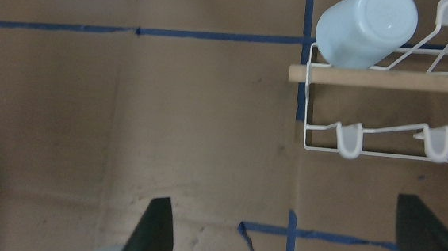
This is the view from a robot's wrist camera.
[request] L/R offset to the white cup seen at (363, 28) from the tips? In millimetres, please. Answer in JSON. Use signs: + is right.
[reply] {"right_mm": 77}
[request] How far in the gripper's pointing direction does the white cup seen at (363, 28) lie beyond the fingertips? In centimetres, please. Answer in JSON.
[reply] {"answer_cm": 15.4}
